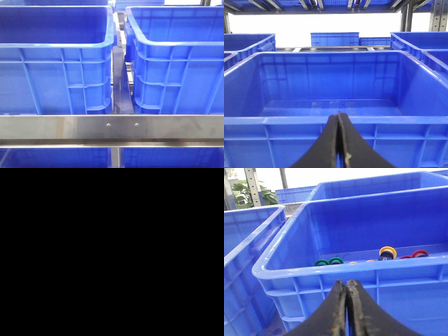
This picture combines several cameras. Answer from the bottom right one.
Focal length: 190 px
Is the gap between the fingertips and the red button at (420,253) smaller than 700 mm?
Yep
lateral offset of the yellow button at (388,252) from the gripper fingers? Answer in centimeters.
Right 9.6 cm
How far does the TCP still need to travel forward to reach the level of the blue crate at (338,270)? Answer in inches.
3.1 in
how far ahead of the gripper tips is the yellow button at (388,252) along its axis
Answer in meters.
0.282 m
